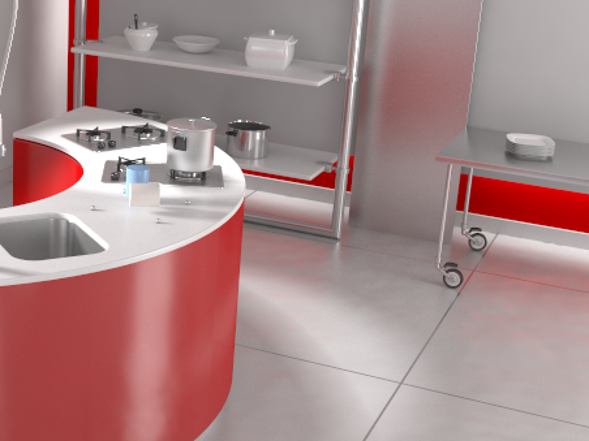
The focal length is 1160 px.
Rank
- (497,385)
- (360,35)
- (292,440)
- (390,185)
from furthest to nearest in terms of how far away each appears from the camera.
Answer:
(390,185) > (360,35) > (497,385) > (292,440)

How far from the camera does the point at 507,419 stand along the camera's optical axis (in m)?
4.62

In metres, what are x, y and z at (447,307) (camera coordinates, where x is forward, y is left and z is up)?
(5.67, -0.73, -0.42)

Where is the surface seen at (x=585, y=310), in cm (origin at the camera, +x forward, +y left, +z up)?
(579, -141, -44)

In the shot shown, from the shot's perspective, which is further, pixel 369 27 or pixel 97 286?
pixel 369 27

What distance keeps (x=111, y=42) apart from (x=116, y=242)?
10.9 feet

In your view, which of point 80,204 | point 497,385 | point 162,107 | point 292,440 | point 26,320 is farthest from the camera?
point 162,107

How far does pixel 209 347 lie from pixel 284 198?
3198mm

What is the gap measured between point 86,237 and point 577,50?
333 centimetres

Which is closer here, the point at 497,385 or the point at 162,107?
the point at 497,385

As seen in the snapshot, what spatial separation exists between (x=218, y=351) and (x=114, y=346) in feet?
2.09

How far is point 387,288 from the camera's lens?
5847mm

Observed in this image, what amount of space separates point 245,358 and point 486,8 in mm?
2450

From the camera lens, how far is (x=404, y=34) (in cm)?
631

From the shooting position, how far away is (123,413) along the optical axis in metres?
3.65

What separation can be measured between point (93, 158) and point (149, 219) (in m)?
0.76

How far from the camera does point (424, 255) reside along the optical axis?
6350mm

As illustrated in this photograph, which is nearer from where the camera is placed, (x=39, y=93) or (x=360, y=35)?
(x=360, y=35)

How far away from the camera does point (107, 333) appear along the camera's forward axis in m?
3.51

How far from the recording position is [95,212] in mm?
3868

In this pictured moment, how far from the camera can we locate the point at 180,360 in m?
3.83

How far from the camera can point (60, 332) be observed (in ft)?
11.1

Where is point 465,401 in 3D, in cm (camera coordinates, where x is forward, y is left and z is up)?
(474, -68, -73)
